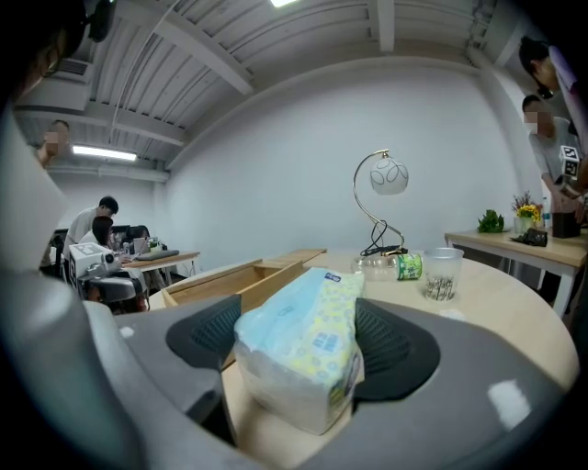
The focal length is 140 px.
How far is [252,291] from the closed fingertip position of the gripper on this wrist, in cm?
7.9

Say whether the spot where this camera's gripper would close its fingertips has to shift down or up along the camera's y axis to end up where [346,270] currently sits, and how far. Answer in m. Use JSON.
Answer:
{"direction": "down", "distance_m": 0.077}

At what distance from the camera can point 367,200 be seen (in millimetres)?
1101

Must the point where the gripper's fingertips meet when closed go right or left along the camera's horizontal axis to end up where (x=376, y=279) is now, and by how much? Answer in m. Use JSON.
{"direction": "right", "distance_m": 0.213}

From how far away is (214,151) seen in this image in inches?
70.33

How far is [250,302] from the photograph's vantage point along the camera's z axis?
15.8 cm

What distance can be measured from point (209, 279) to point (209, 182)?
2.181 metres

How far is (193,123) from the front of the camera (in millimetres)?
1904

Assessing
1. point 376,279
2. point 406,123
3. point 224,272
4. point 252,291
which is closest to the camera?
point 252,291

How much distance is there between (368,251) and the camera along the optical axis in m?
0.457

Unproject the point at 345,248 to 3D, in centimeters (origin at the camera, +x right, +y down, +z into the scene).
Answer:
(44.1, 14.5, 118.0)

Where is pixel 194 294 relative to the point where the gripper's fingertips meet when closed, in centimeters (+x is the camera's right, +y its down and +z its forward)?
(-16.2, 5.1, 8.2)

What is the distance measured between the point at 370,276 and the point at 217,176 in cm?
216.6

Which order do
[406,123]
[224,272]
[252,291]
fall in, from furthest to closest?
[406,123] > [224,272] > [252,291]

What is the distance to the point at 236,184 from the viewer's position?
1.620m

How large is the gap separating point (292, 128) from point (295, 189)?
71.2cm

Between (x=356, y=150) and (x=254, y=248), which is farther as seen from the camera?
(x=254, y=248)

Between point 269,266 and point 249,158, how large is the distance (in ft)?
5.414

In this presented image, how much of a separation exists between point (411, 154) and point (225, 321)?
5.072 ft

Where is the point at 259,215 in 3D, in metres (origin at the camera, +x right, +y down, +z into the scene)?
(-0.406, -0.187, 1.507)

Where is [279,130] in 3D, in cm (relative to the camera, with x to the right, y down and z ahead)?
(-18.3, -114.2, 135.2)

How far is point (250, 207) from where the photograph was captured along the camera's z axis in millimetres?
1552

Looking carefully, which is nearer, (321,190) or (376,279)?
(376,279)

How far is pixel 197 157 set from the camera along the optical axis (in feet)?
6.520

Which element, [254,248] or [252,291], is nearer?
[252,291]

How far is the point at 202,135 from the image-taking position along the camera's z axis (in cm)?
187.3

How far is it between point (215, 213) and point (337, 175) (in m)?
1.673
